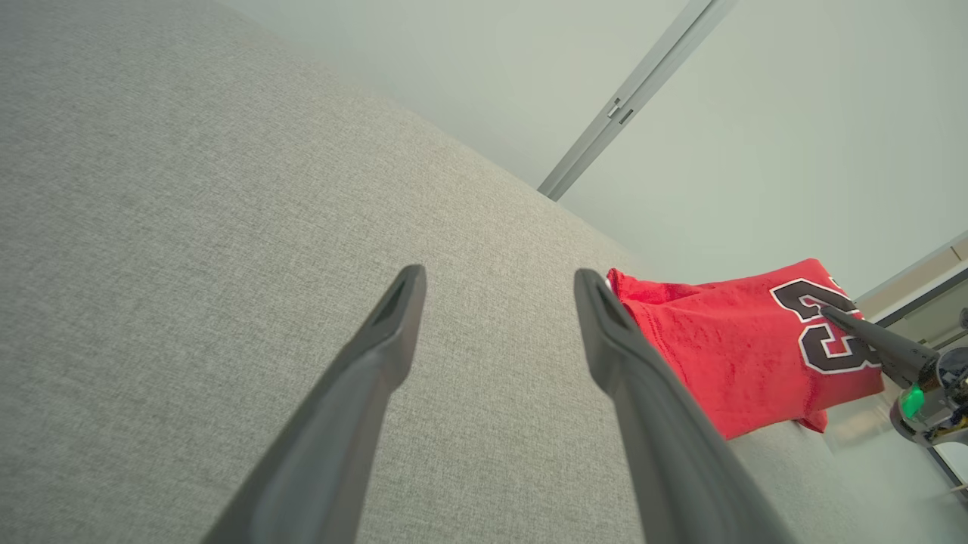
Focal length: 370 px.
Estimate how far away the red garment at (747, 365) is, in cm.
32.4
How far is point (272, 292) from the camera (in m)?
0.19
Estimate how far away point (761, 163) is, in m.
0.80
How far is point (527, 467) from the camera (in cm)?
21.5
